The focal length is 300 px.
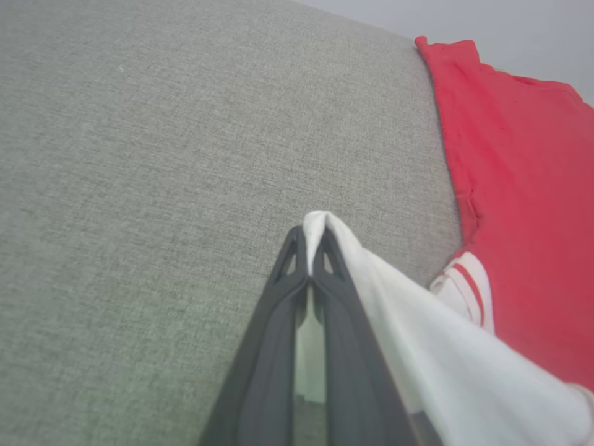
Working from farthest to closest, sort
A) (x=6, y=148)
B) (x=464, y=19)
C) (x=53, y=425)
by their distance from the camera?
(x=464, y=19) > (x=6, y=148) > (x=53, y=425)

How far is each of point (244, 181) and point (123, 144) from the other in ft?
0.212

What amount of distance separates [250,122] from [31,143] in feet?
0.356

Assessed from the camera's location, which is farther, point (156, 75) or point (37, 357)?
point (156, 75)

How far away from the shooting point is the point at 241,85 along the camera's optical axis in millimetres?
202

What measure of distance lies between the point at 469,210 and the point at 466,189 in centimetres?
1.6

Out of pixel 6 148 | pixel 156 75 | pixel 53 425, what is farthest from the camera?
pixel 156 75

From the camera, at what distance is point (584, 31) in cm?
43.4

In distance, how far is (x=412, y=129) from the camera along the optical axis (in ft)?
0.673

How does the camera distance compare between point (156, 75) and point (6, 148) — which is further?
point (156, 75)

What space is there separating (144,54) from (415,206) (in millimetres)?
204

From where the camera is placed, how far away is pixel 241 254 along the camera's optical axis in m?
0.136

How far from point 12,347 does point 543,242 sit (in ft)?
0.829

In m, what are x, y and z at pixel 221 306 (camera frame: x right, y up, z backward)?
(-0.030, -0.033, -0.125)

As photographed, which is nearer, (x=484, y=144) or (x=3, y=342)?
(x=3, y=342)

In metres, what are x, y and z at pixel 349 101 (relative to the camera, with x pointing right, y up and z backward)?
(0.038, 0.088, -0.212)

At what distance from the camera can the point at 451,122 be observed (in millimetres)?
215

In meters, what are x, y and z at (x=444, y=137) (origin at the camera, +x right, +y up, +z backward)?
(0.105, 0.061, -0.204)

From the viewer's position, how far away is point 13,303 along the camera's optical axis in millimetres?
115

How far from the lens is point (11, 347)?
0.358ft

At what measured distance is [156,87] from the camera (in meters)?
0.187

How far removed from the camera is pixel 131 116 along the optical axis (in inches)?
6.68

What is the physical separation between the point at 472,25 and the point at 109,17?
535mm
